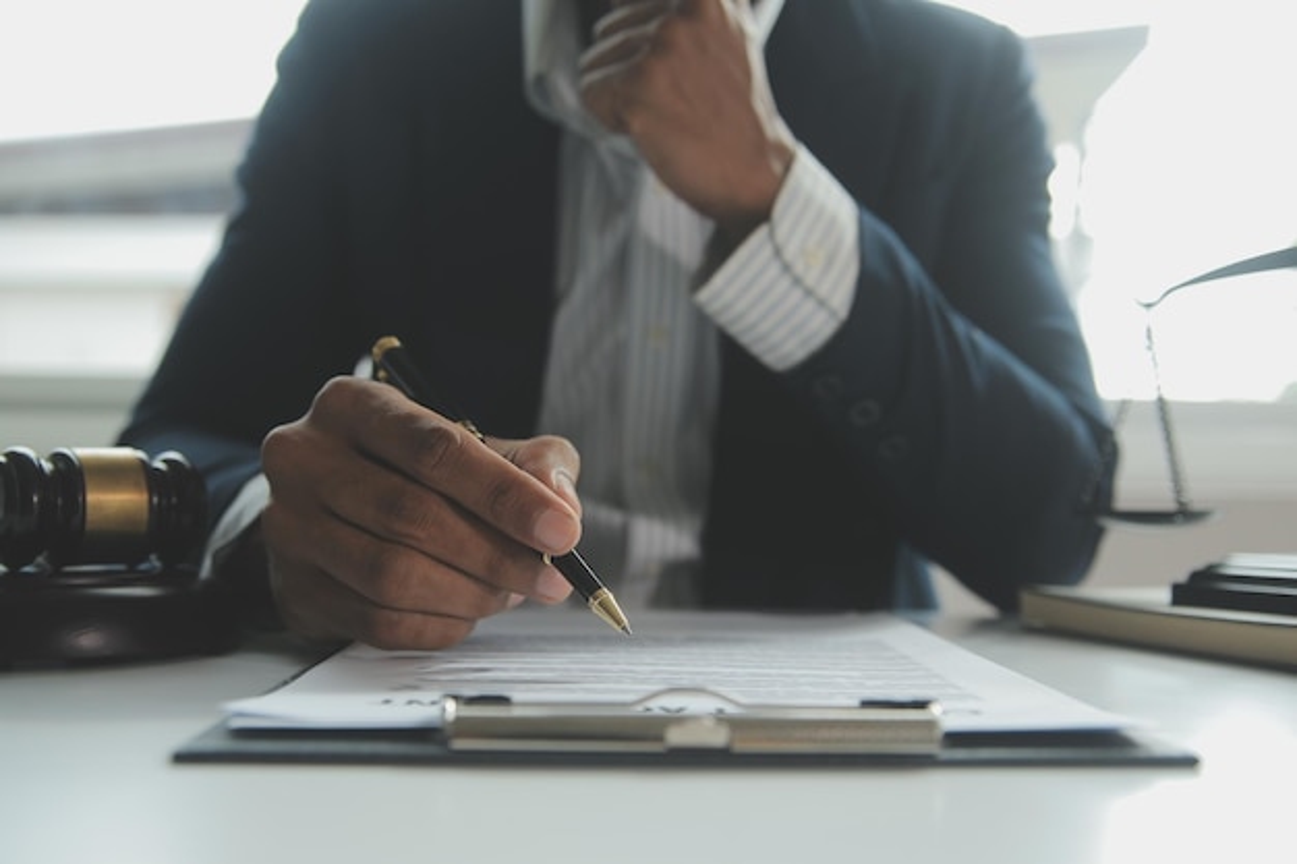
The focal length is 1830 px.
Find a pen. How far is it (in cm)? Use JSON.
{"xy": [423, 394], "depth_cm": 53.0}
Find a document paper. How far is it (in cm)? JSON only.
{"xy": [668, 672], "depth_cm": 45.7}
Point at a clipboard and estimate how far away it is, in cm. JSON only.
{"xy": [686, 740], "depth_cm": 38.7}
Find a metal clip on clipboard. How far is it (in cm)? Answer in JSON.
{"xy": [690, 728], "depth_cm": 38.6}
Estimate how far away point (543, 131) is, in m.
0.749
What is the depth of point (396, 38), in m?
0.783
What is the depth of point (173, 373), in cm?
72.2
